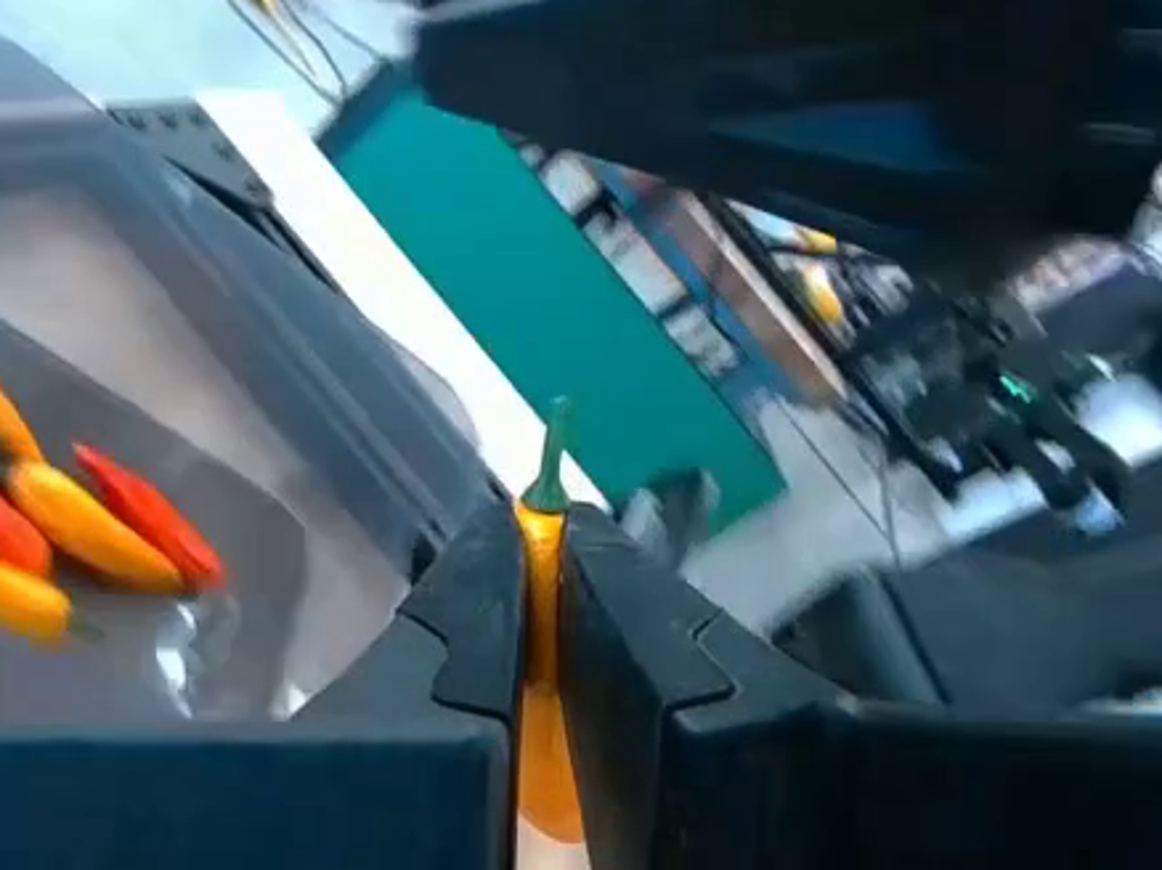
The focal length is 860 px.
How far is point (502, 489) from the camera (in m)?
0.403
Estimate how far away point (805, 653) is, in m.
0.324
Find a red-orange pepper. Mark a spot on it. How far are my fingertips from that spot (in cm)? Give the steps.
Where the fingertips would meet: pixel (538, 550), depth ~ 11.0 cm
Red-orange pepper: pixel (139, 502), depth ~ 25.8 cm
Ahead = object depth - fingertip depth = 25.8 - 11.0 = 14.8 cm
Right of the fingertips ~ -10.6 cm
Down from the fingertips ~ 1.2 cm
Total distance = sqrt(ahead**2 + right**2 + down**2) = sqrt(14.8**2 + (-10.6)**2 + 1.2**2) = 18.2 cm
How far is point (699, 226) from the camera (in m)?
1.250
